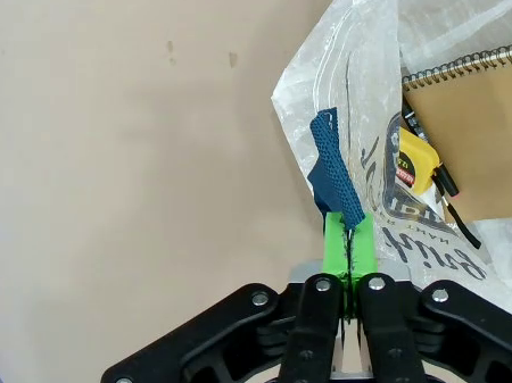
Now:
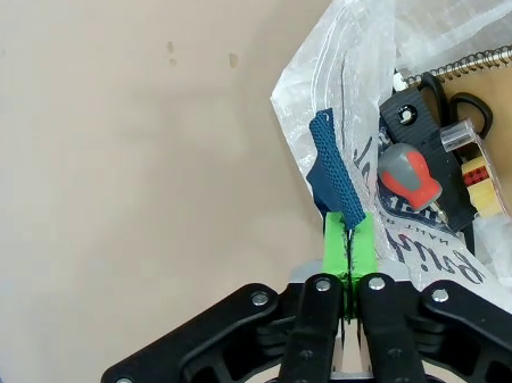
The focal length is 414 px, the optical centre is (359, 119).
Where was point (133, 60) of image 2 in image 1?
[132, 60]
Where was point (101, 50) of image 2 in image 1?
[100, 50]
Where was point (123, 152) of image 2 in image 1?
[122, 153]
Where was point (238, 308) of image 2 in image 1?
on the gripper
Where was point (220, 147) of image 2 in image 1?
[219, 147]
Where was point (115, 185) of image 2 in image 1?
[114, 186]
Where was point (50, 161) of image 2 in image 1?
[49, 162]
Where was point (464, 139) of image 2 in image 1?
moved
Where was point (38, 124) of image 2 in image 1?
[37, 124]
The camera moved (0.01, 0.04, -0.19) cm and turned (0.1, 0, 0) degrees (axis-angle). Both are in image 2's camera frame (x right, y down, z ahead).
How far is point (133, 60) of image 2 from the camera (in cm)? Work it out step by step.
In image 1: (132, 60)
Lens distortion: too large to triangulate
Estimated depth ≈ 33.3 cm
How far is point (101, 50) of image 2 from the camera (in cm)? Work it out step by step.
In image 1: (100, 50)
Lens distortion: too large to triangulate
Estimated depth ≈ 32.6 cm
